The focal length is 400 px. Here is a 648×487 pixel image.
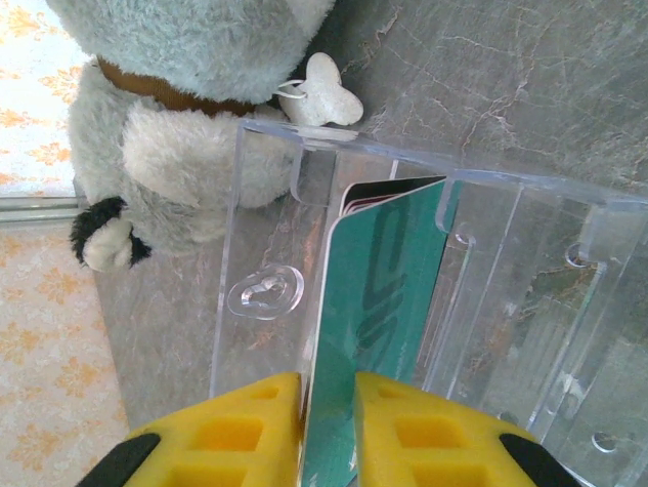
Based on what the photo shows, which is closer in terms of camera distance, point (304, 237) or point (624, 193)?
point (624, 193)

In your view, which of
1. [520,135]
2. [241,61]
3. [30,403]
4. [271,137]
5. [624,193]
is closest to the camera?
[624,193]

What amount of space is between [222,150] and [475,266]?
126 millimetres

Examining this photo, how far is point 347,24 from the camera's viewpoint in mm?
194

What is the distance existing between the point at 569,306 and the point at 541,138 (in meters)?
0.059

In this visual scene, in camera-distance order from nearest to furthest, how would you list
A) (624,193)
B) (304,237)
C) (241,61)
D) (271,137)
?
(624,193) < (241,61) < (271,137) < (304,237)

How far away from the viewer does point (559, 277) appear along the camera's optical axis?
14.0 centimetres

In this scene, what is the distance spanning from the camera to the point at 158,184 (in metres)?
0.186

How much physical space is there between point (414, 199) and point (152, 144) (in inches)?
5.47

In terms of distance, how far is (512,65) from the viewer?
5.61 inches

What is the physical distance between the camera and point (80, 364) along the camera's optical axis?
60.0 centimetres

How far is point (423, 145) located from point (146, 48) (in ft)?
0.392

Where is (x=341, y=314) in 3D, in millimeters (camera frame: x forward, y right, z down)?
(76, 3, 13)

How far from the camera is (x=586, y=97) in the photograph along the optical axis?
0.128 m

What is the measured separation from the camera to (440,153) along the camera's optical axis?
167mm

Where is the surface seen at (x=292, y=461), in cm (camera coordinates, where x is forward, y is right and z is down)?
(7.3, -0.6, 4.0)

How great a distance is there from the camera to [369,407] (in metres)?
0.073

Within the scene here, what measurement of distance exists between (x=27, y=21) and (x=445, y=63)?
0.376 meters

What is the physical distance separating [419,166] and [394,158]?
0.044ft

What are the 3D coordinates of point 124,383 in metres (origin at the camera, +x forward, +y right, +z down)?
(0.531, -0.265, 0.186)

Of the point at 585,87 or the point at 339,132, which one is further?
the point at 339,132

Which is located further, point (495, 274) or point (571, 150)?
point (495, 274)

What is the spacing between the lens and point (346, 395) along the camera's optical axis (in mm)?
88
